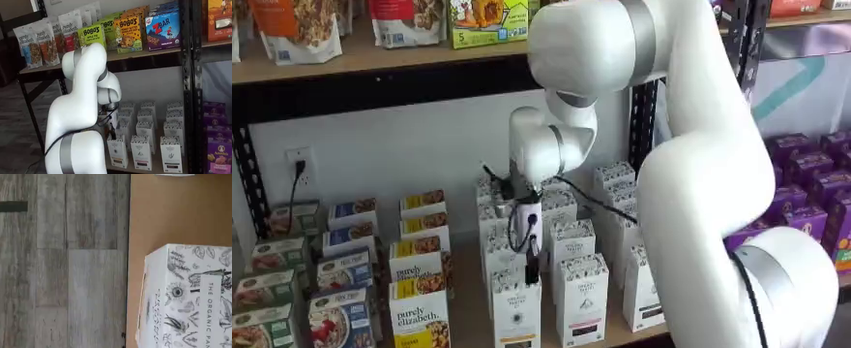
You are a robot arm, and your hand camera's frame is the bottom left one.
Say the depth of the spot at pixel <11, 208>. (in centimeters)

46.0 centimeters

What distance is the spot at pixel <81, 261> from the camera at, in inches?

17.8 inches

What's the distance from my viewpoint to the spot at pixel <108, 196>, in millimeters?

459 millimeters

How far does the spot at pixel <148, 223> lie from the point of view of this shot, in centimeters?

39.1 centimeters

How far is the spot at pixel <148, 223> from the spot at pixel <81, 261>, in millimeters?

135 millimeters

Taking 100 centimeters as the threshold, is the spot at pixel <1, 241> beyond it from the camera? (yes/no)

no

